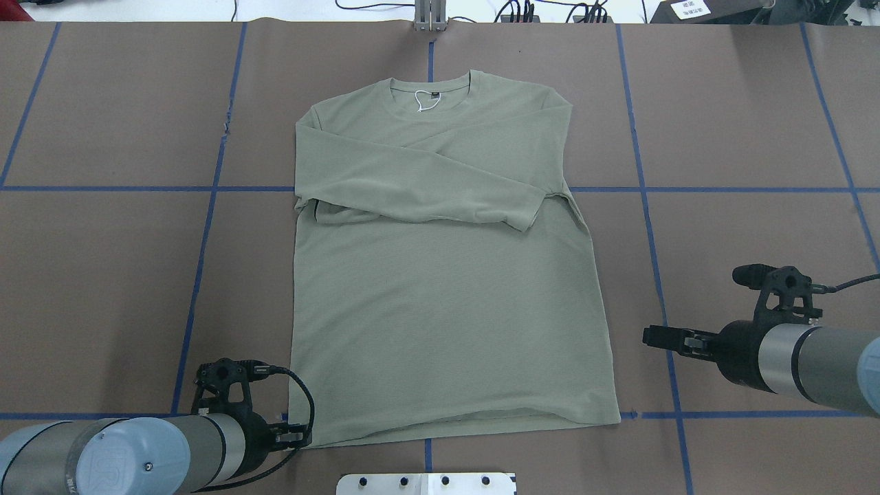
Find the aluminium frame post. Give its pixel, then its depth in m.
(430, 14), 0.990 m
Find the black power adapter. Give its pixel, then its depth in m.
(667, 11), 1.115 m
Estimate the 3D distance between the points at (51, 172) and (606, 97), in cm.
108.1
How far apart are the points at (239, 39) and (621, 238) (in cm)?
88.0
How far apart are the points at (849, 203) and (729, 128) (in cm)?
25.1
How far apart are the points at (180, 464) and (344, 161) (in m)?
0.601
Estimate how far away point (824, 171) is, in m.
0.931
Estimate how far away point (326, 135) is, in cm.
92.8
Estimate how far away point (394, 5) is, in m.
1.199
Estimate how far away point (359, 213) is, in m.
0.864
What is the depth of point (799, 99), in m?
0.981
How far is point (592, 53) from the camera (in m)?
1.023
